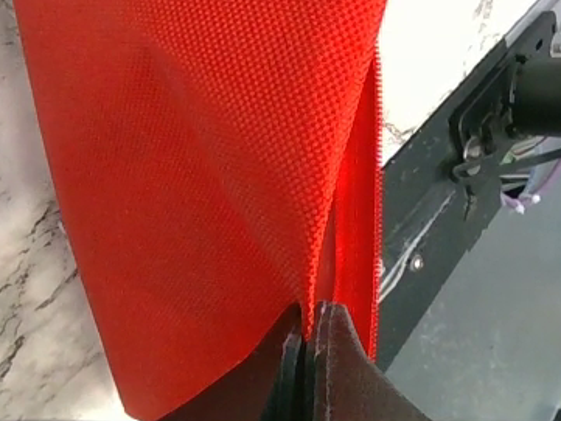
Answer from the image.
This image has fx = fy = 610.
Is it the surface at x=66, y=215 or the surface at x=145, y=90 that's farther from the camera?
My answer is the surface at x=66, y=215.
Say the depth of the pouch at x=196, y=93.
12.7 centimeters, roughly.
When you look at this photo, can you tell me which of the two, the surface at x=327, y=123 or the surface at x=177, y=131, is positioned farther away from the camera that took it?
The surface at x=177, y=131 lies farther out.
For this image, determine the depth of the surface at x=550, y=257.
Around 63.9 centimeters.
How much distance separates the camera from the surface at x=384, y=356?
Maybe 40.1 centimeters.
What's the distance to the surface at x=260, y=168 from the camera position?
It's about 11.8 centimeters away.
Give me the direct distance from the pouch at x=196, y=93 to the surface at x=66, y=215.
I get 9.2 centimeters.
If you stretched a string from the surface at x=145, y=90 straight to the surface at x=177, y=131, how long would it be?
Somewhere around 1.3 centimeters.
